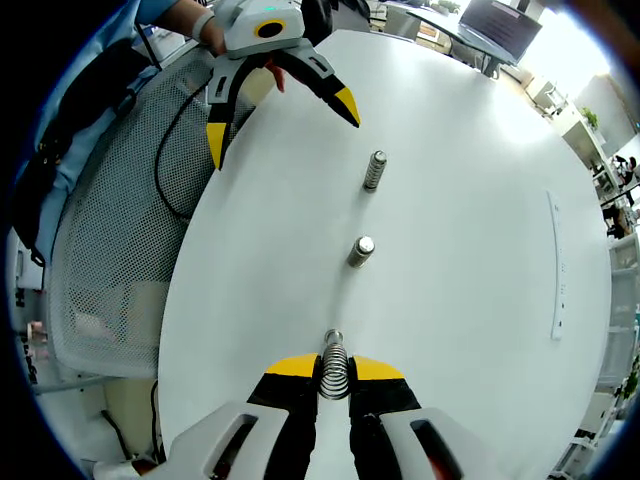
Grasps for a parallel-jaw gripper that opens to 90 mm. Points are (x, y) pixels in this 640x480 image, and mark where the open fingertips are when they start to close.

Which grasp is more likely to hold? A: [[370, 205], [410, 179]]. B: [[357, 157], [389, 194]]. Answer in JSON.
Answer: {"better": "B", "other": "misses"}

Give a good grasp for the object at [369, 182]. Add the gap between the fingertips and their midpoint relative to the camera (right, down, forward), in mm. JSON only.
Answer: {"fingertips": [[354, 189], [392, 162]], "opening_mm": 57, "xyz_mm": [45, -82, 201]}

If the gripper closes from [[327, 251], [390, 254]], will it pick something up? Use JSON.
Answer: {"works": true}

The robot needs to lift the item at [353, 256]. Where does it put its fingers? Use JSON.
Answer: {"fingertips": [[341, 241], [376, 266]]}

